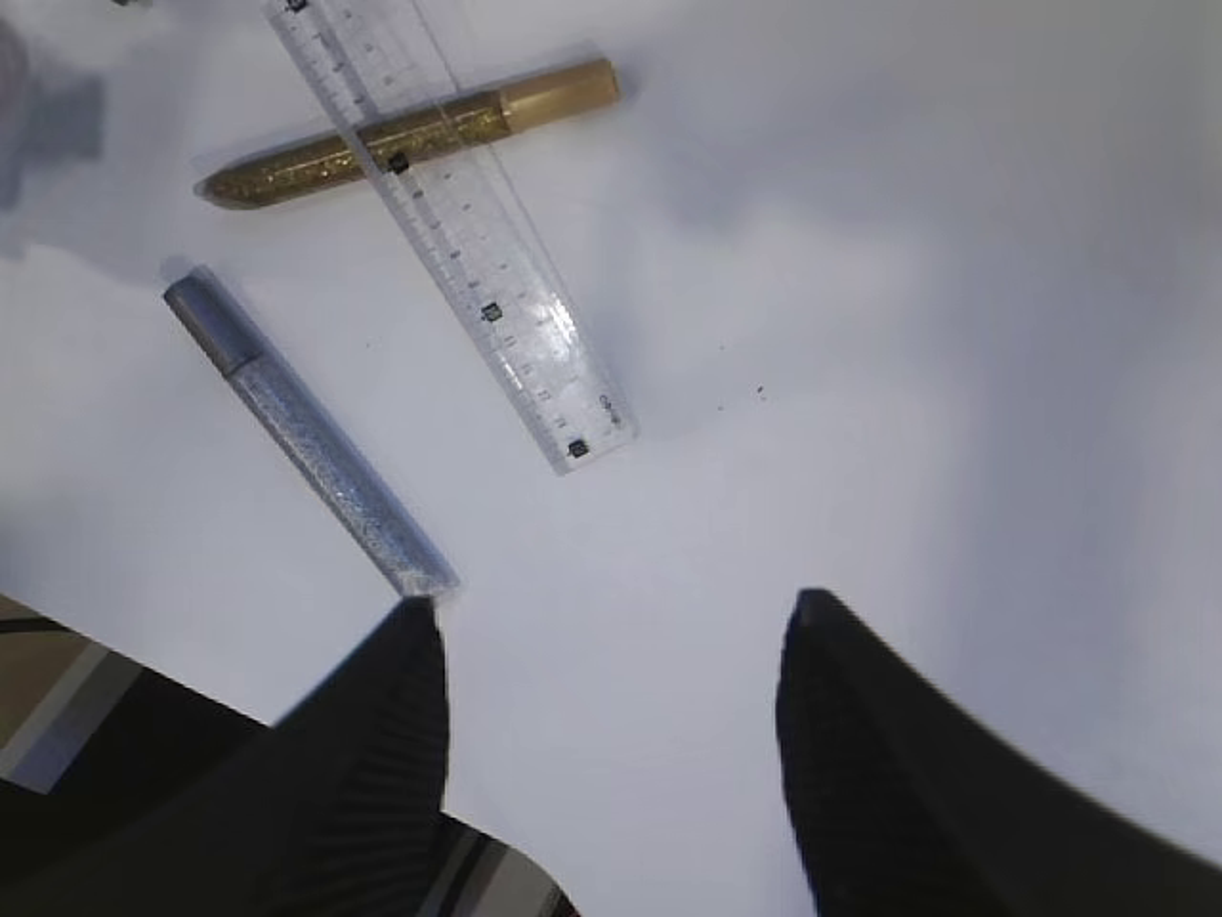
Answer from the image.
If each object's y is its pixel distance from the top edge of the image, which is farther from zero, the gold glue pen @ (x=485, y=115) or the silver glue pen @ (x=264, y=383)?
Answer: The silver glue pen
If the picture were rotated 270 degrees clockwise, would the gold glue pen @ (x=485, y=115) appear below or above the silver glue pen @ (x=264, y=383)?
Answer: Above
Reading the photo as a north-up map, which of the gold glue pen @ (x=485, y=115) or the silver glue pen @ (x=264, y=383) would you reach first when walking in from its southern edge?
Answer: The silver glue pen
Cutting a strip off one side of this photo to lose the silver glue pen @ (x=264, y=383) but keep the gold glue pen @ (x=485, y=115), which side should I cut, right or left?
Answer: Left
